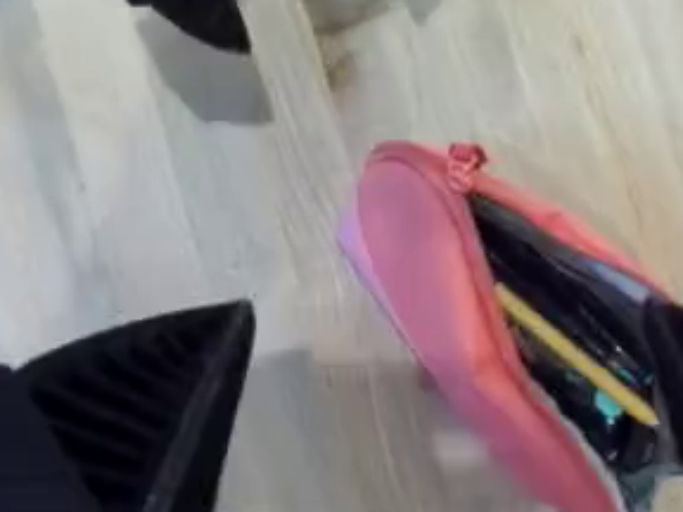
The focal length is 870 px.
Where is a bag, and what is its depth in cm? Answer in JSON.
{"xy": [577, 290], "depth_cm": 45.3}
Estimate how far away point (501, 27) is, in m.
0.50
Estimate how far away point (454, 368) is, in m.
0.41
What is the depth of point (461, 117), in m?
0.49
